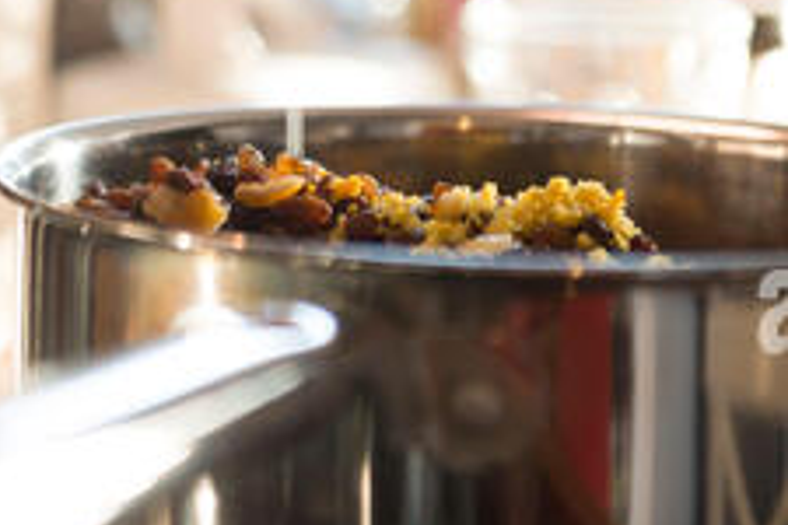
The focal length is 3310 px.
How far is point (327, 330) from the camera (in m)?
0.58
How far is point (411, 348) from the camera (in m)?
0.58
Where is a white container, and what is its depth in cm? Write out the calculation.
Pixel: (607, 47)
Endpoints: (460, 40), (747, 54)
Size in pixels = √((747 - 460)² + (54 - 40)²) = 287 px
Physical size ≈ 8.4 cm
Depth = focal length × physical size / size in pixels = 3310 × 8.4 / 287 = 96.9 cm
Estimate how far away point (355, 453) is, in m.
0.58
